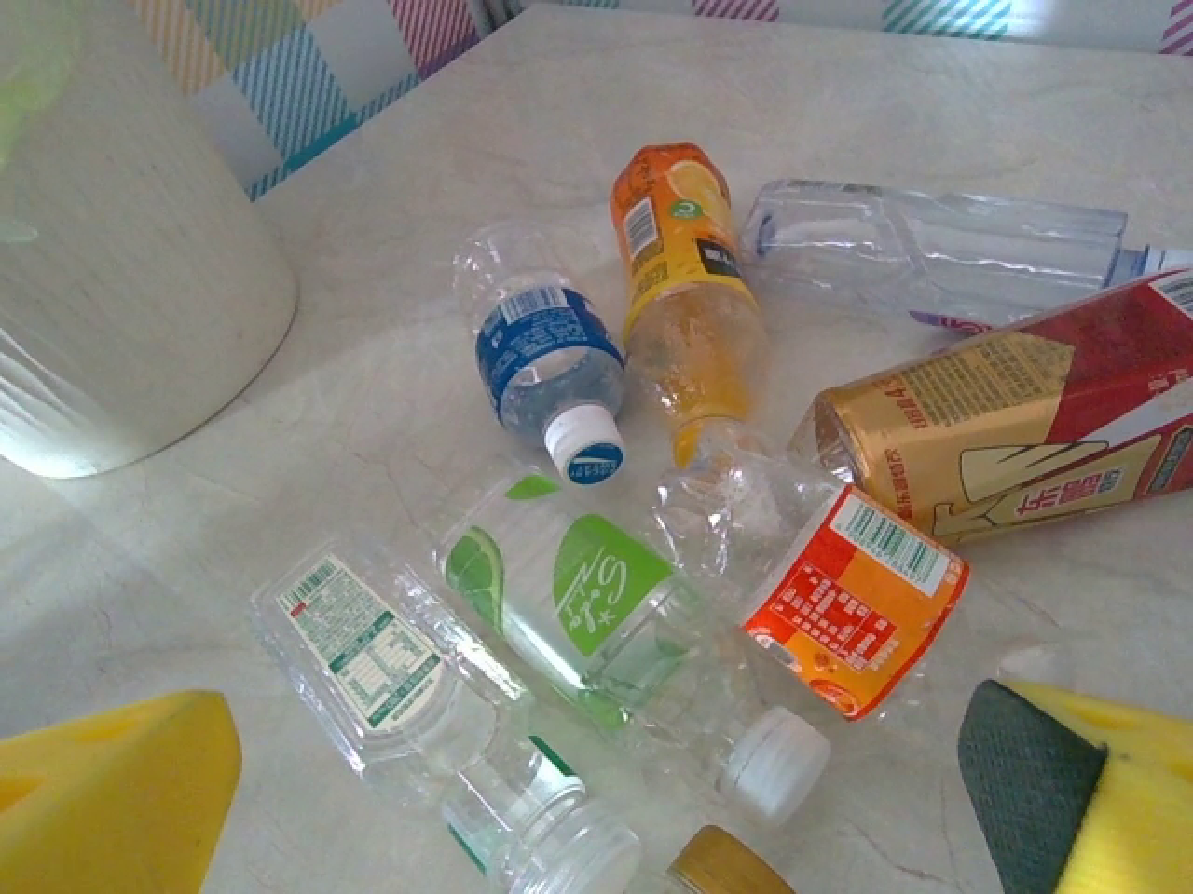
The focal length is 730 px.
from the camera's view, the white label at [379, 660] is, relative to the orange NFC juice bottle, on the left.
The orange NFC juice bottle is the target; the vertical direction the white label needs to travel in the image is up.
